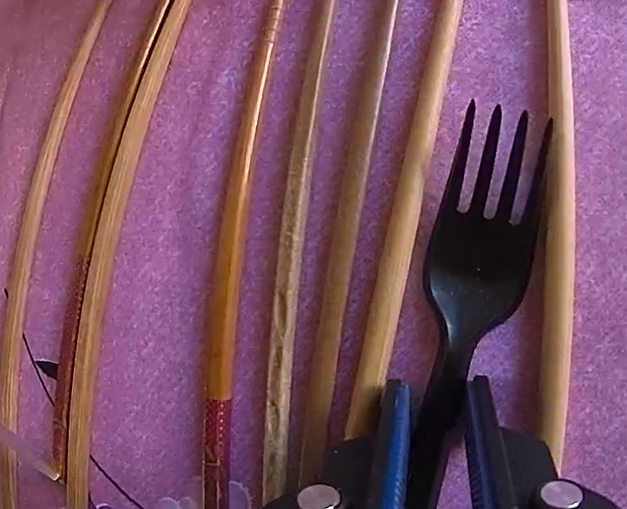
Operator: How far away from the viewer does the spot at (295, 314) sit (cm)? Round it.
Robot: I'd estimate 14cm.
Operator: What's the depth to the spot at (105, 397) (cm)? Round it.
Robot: It's about 16cm away.
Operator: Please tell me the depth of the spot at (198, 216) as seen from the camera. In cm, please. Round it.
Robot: Roughly 15cm.
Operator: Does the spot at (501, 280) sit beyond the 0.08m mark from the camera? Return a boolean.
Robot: true
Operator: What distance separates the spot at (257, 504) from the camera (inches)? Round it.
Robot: Approximately 5in.
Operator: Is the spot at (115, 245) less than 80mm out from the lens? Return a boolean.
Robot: false
